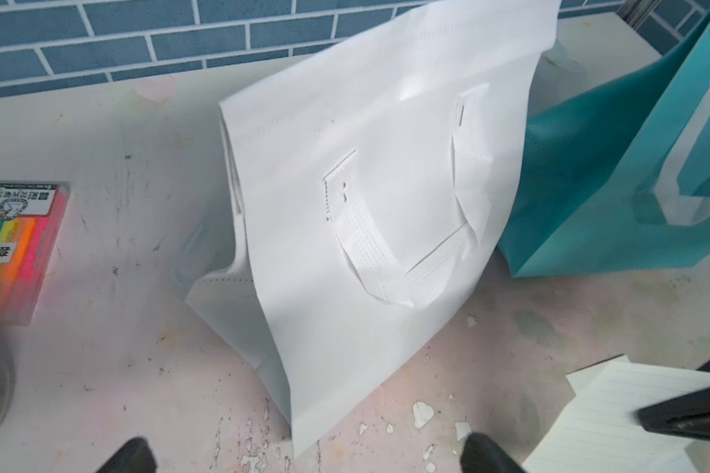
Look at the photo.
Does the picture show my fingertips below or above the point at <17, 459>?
above
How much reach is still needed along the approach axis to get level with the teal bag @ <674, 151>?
22 centimeters
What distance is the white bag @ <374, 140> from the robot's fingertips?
13 centimeters
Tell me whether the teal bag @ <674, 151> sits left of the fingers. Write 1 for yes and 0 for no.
0
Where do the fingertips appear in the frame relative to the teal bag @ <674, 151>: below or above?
below
